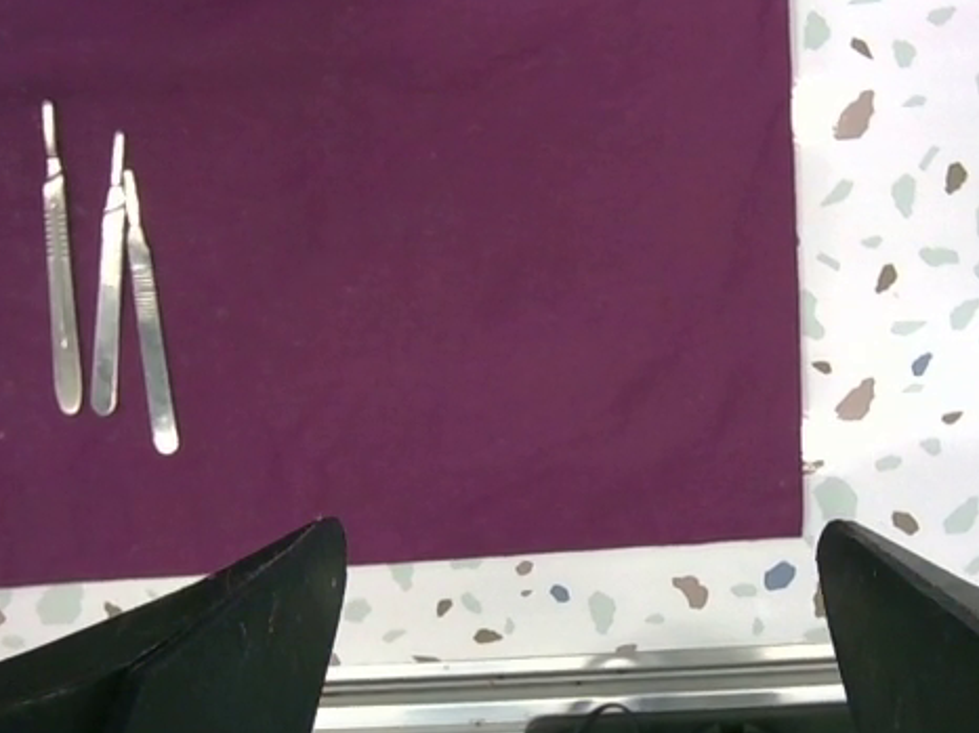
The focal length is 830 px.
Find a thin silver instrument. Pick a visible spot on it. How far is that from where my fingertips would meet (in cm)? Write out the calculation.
Where the fingertips would meet: pixel (580, 539), depth: about 14.9 cm
Thin silver instrument: pixel (55, 190), depth: about 35.7 cm
Ahead = object depth - fingertip depth = 35.7 - 14.9 = 20.8 cm
Right of the fingertips: about -23.1 cm
Down from the fingertips: about -12.7 cm
Straight-line distance = sqrt(ahead^2 + right^2 + down^2) = sqrt(20.8^2 + (-23.1)^2 + (-12.7)^2) = 33.6 cm
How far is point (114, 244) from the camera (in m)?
0.36
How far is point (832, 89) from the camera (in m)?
0.34
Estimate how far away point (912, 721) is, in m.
0.11
